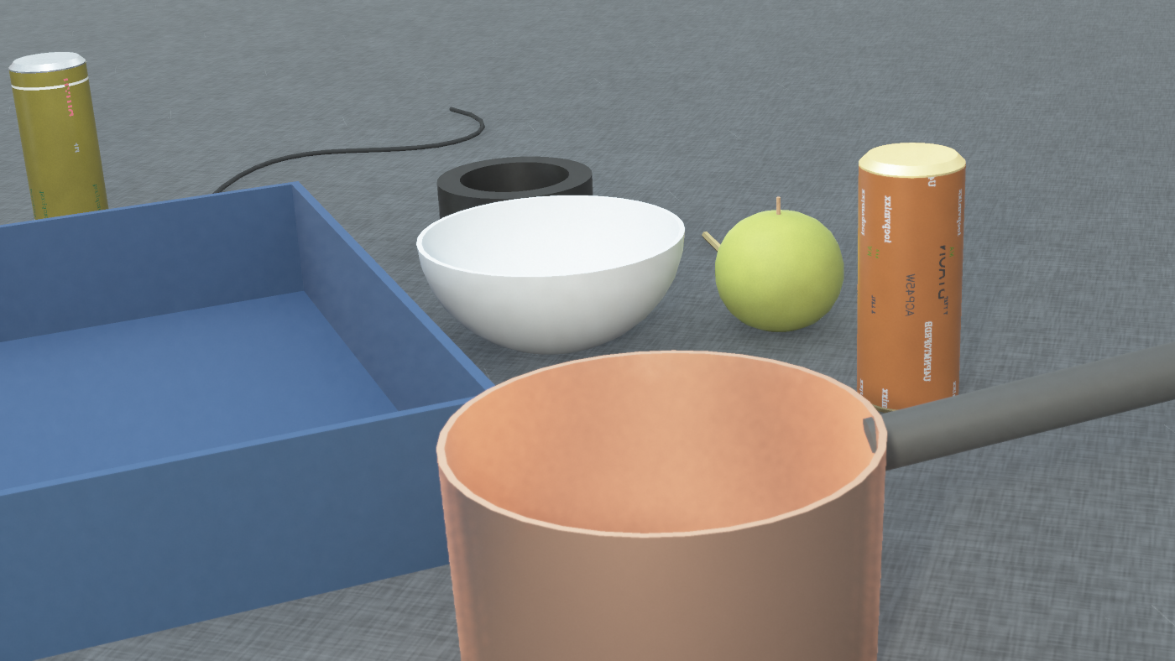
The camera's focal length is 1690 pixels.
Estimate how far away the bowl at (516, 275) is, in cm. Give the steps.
Actual size: about 14.2 cm
Edge pixels: (425, 275), (675, 275)
Size in the image = 675 - 425 = 250 px
Distance = focal length * actual size / size in the image = 1690 * 14.2 / 250 = 96.0 cm
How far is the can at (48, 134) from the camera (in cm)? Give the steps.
Actual size: about 5.2 cm
Edge pixels: (21, 139), (96, 127)
Size in the image = sqrt((96 - 21)^2 + (139 - 127)^2) = 76 px
Distance = focal length * actual size / size in the image = 1690 * 5.2 / 76 = 115.6 cm
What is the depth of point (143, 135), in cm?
154.6
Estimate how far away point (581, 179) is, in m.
1.154
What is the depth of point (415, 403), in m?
0.868
